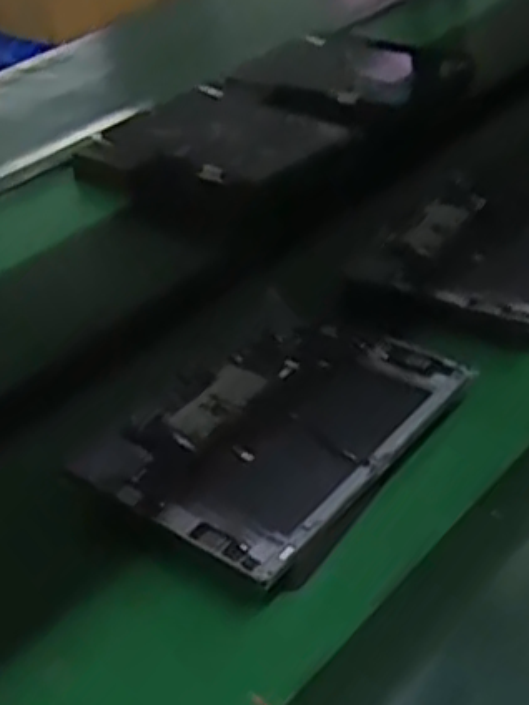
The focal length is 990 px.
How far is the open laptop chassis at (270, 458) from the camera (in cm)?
69.6
